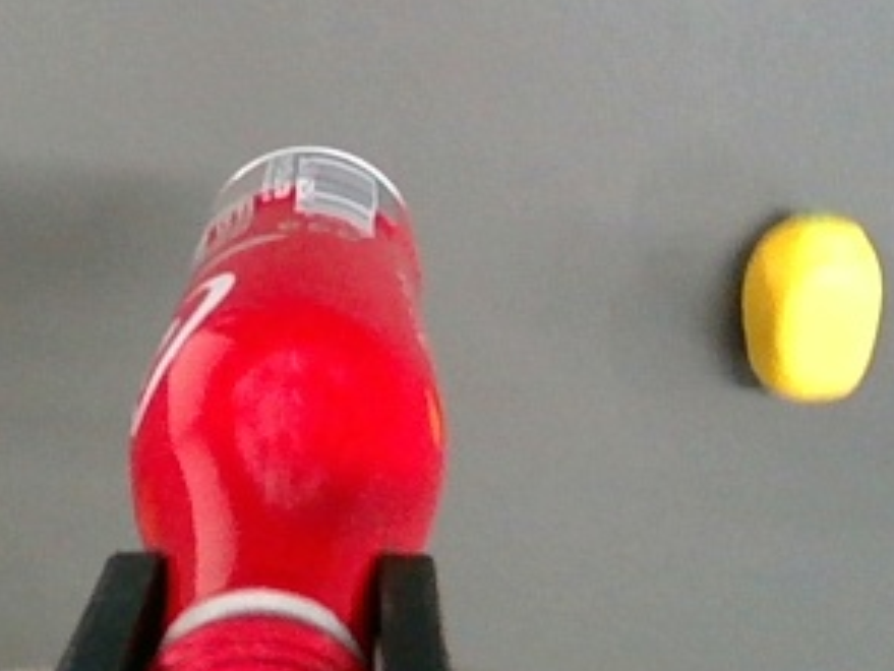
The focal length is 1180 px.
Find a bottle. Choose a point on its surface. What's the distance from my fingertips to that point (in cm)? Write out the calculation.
Where the fingertips would meet: pixel (254, 622), depth ≈ 15.5 cm
Bottle: pixel (291, 413), depth ≈ 16.0 cm
Forward = object depth - fingertip depth = 16.0 - 15.5 = 0.5 cm
Right of the fingertips ≈ 0.5 cm
Down from the fingertips ≈ -2.7 cm
Straight-line distance = √(forward² + right² + down²) = √(0.5² + 0.5² + (-2.7)²) = 2.8 cm
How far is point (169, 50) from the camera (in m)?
0.48
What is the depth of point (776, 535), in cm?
55.5
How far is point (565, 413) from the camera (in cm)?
53.3
